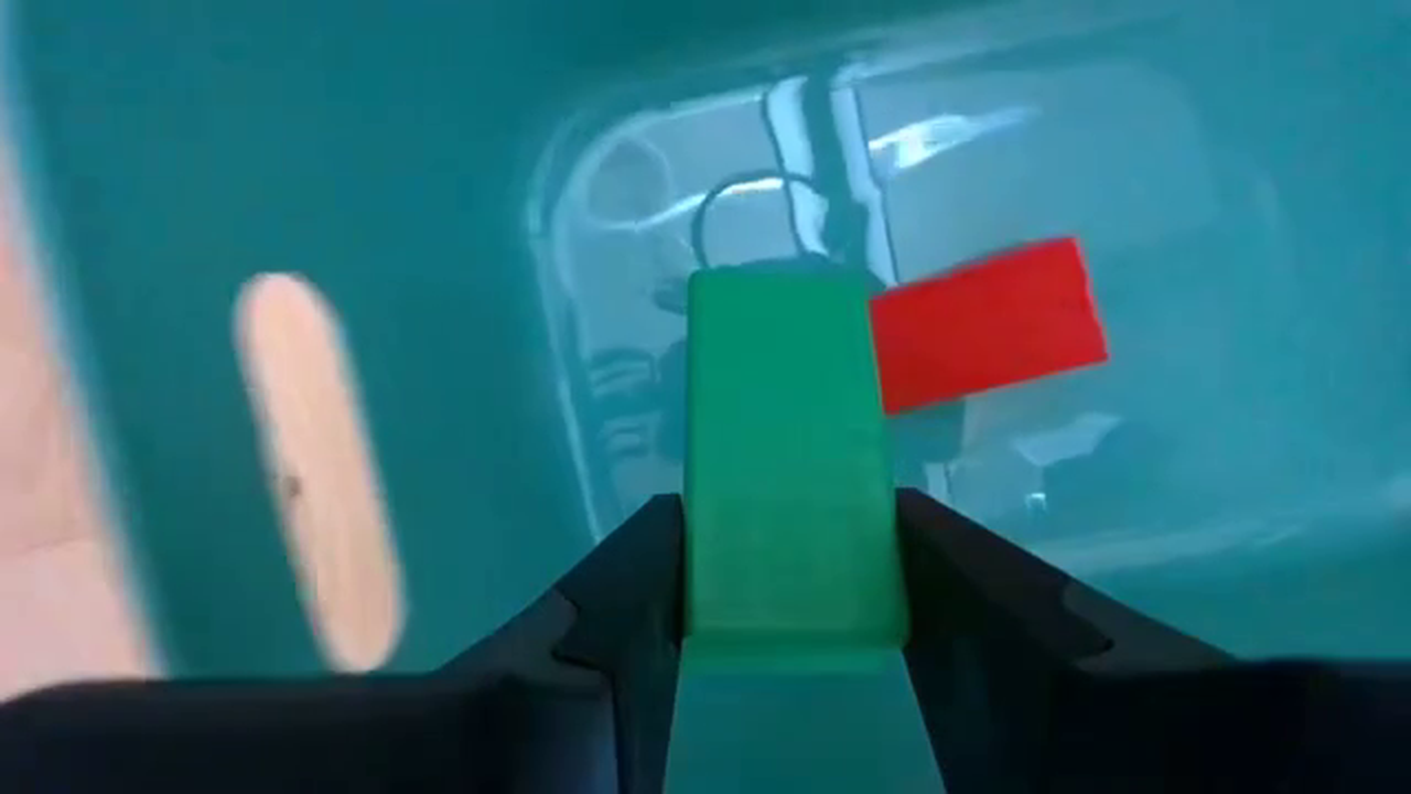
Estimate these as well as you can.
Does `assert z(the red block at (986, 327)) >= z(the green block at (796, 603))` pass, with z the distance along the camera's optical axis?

yes

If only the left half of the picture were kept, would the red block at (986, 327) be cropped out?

yes

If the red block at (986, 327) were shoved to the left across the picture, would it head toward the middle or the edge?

the middle

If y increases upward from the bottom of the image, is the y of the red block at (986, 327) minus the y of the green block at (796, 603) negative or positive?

positive

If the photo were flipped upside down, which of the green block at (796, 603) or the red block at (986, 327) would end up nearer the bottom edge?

the red block

